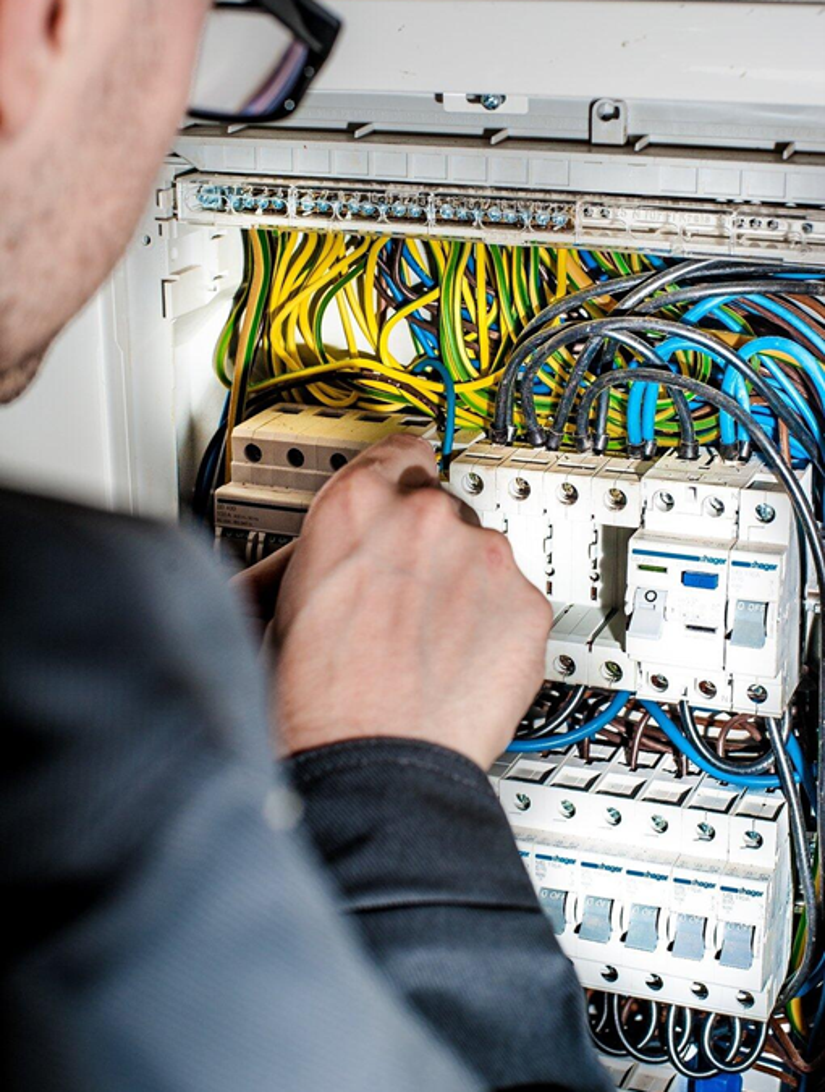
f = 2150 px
Operator: Depth of the white breaker housing seen at (654, 570) minus depth of point (196, 660) (mm)?
Robot: 359
Operator: What is the distance between the camera and point (157, 374) (mm)?
Robot: 785
Operator: Depth estimate for point (207, 906), please. Measure in mm.
Robot: 382
Operator: how far away is the white breaker housing seen at (654, 570) from point (157, 374)
Measure in mm.
Robot: 194
Operator: Are the camera and point (570, 542) separated by more than 300 millimeters? True or false?
Robot: True.
